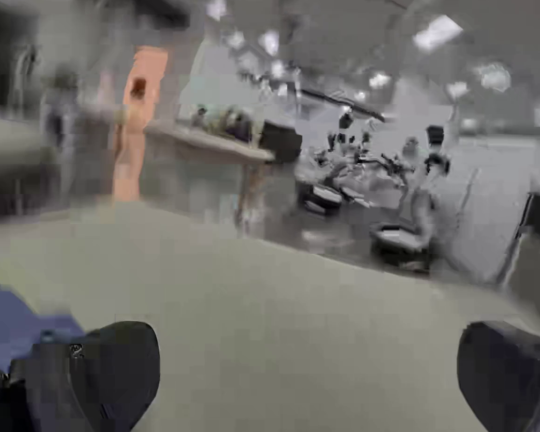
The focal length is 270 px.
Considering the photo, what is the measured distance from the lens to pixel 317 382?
44.9cm

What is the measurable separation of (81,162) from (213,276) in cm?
213.9

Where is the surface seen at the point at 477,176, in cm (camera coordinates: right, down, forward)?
(263.1, -46.4, 267.3)

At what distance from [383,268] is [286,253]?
1.551m

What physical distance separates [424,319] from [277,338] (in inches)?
18.79

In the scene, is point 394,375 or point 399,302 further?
point 399,302

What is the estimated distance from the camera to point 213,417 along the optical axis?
345 mm

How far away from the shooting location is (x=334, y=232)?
330.5 cm

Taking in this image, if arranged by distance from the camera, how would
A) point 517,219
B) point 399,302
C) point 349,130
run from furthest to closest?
1. point 349,130
2. point 517,219
3. point 399,302

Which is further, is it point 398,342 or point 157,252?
point 157,252

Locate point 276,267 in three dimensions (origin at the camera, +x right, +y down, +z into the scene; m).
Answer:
(0.020, 0.190, 0.968)

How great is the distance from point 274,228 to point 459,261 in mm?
2320

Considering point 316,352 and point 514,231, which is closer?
point 316,352

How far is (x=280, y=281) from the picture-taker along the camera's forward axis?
2.847ft

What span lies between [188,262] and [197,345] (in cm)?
41.1

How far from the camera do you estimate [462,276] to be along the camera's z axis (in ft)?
7.249

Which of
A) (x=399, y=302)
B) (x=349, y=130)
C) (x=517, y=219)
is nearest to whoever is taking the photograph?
(x=399, y=302)

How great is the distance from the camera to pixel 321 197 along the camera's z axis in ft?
12.436

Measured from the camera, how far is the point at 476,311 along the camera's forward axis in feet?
2.394

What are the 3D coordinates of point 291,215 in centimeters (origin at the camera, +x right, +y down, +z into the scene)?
(30.4, -0.9, 386.8)

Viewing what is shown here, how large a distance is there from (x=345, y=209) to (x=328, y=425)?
12.516 ft

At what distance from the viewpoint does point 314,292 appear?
32.31 inches

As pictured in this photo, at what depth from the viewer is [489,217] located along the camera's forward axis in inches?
93.10
